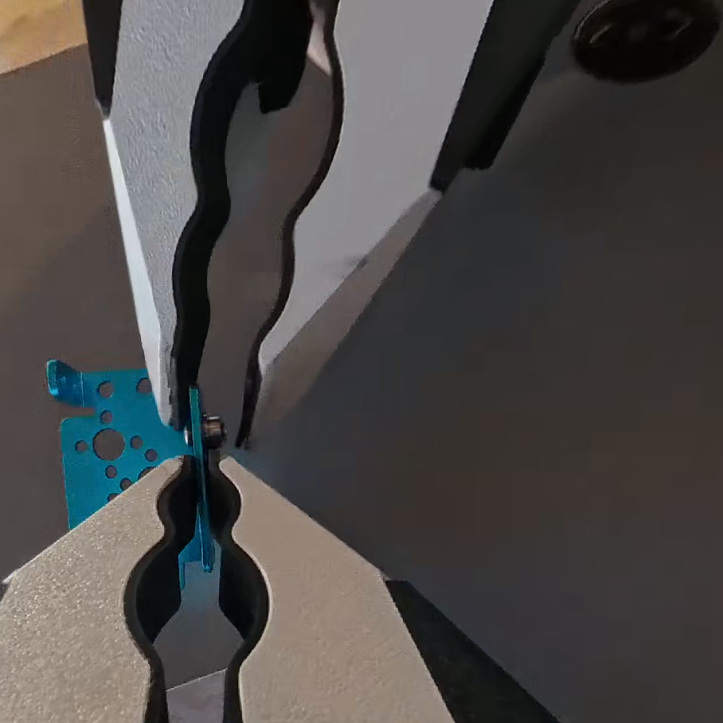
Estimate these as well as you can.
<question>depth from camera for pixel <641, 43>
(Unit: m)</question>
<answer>0.234m</answer>
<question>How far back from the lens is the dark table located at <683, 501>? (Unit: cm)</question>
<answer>16.6cm</answer>
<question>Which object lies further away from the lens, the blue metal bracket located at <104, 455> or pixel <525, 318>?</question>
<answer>Pixel <525, 318></answer>
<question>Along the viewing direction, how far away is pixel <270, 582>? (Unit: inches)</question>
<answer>3.5in</answer>
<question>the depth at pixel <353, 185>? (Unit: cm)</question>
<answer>13.3cm</answer>
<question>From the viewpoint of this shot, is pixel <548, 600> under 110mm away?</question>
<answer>Nope</answer>
